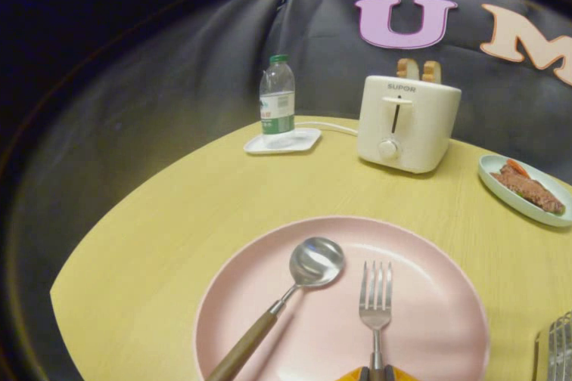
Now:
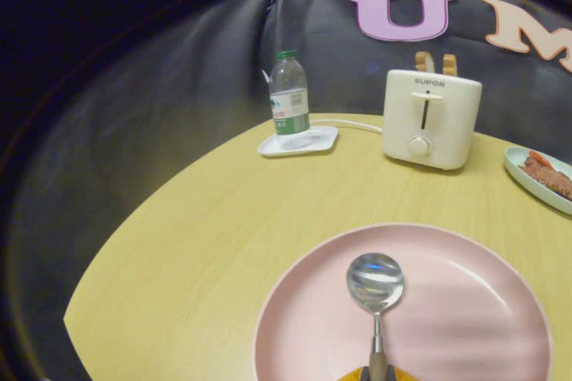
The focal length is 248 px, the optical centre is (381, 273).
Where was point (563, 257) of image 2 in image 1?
[525, 262]
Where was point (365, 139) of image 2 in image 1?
[345, 142]
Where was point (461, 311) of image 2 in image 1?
[401, 305]
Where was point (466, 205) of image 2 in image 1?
[429, 208]
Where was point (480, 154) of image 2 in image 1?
[454, 160]
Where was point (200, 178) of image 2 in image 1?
[188, 171]
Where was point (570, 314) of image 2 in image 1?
[525, 319]
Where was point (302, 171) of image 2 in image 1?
[279, 170]
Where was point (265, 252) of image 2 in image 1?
[231, 241]
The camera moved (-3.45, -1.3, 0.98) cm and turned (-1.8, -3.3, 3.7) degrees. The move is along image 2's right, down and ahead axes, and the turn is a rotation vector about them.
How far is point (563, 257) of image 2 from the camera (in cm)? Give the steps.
Match in image 1: (525, 262)
Lens distortion: too large to triangulate
Depth ≈ 24.2 cm
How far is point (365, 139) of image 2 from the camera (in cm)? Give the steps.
Match in image 1: (345, 142)
Lens distortion: too large to triangulate
Depth ≈ 39.5 cm
